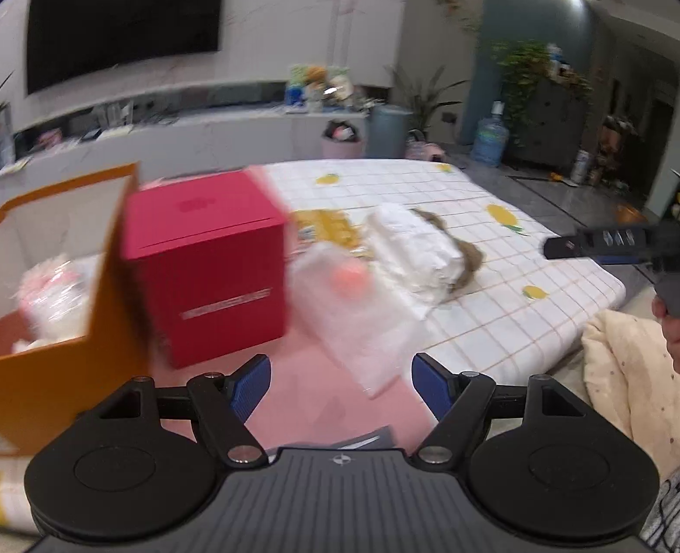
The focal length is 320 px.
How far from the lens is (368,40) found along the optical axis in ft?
5.601

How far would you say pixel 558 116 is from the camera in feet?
7.729

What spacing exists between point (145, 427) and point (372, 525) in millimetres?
55

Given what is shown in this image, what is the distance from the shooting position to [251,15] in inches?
53.24

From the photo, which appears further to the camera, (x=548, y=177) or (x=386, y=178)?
(x=548, y=177)

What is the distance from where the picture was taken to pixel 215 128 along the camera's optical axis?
148.9cm

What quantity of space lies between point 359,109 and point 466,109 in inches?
42.86

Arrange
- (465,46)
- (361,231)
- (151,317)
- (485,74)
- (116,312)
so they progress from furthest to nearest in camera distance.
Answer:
(485,74) > (465,46) > (361,231) > (151,317) > (116,312)

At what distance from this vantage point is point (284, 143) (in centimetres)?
170.2

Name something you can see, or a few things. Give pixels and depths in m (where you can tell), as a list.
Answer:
- red box (208, 262): 0.204 m
- cream blanket (627, 374)
- open orange box (57, 362)

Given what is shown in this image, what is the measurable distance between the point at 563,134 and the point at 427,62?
5.794ft

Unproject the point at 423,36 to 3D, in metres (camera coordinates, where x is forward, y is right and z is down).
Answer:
(1.799, 0.593, -1.710)

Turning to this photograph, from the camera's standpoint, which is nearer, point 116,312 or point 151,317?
point 116,312

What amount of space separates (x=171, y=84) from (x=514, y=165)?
111.72 inches

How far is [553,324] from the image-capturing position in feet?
1.113

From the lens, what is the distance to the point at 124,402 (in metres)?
0.072

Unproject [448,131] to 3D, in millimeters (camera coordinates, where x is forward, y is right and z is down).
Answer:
(2408, 897, -1205)

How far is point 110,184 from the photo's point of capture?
0.312 m
